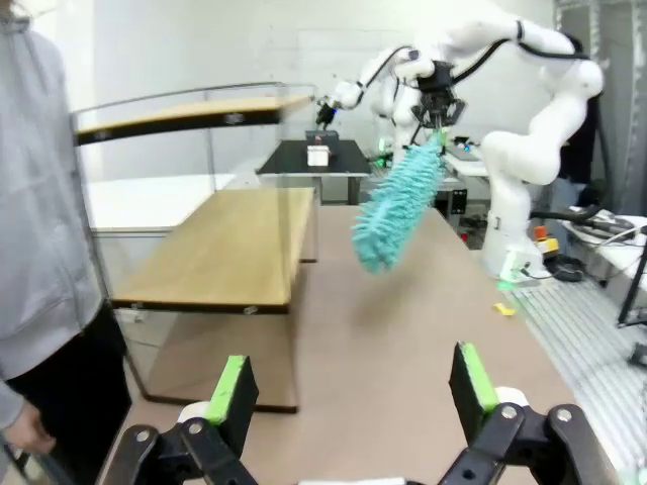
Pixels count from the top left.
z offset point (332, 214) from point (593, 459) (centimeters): 95.5
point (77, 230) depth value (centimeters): 51.1
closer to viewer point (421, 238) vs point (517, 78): point (421, 238)
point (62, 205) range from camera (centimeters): 48.1
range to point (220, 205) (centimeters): 60.5
